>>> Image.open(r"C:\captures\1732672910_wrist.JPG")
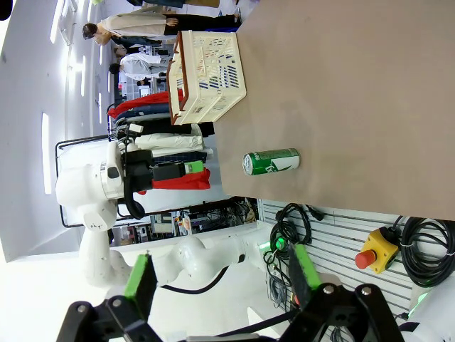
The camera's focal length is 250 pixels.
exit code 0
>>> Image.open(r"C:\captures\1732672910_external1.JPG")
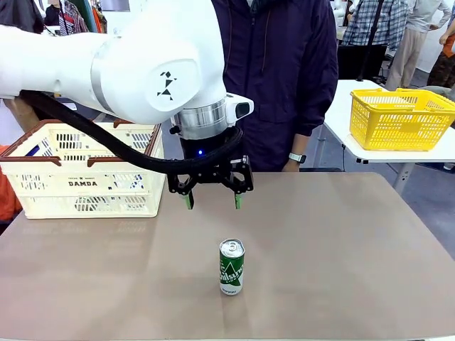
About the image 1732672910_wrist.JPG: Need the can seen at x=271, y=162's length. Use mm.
140
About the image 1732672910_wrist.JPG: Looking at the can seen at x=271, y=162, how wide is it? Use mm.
51
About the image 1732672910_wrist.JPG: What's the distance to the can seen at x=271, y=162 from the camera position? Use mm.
569
